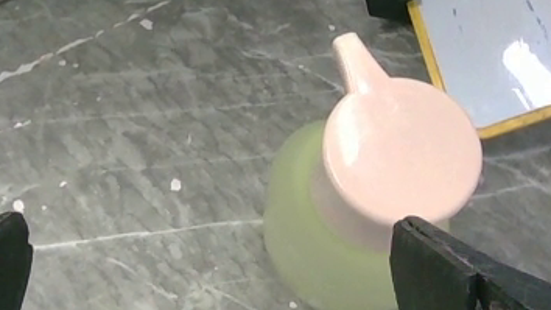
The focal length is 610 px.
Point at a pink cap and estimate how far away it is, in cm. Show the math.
Location: (402, 153)
Edges: (323, 134), (482, 157)
Size in the image = √((482 - 323)² + (157 - 134)²) = 161 px
Actual size ≈ 4.8 cm
Depth = focal length × actual size / size in the image = 610 × 4.8 / 161 = 18.2 cm
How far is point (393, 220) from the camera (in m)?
0.18
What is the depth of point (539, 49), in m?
0.33
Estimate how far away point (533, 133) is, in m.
0.38
